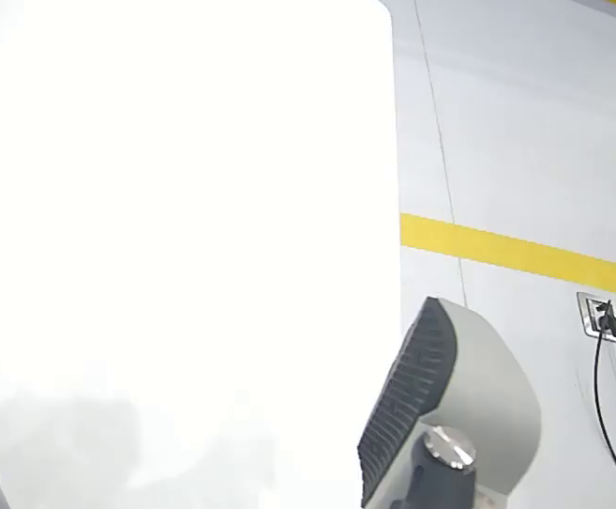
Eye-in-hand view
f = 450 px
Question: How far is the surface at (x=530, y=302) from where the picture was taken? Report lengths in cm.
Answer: Approximately 118.6 cm.

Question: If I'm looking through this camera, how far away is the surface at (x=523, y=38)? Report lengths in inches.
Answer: Approximately 74.4 in.

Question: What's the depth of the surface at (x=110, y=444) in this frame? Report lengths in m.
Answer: Approximately 0.199 m.

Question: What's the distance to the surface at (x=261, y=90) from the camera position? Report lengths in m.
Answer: Approximately 0.348 m.

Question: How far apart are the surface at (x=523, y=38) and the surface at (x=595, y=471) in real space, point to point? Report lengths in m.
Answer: Approximately 1.538 m.

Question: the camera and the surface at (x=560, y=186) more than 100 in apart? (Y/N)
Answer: N.

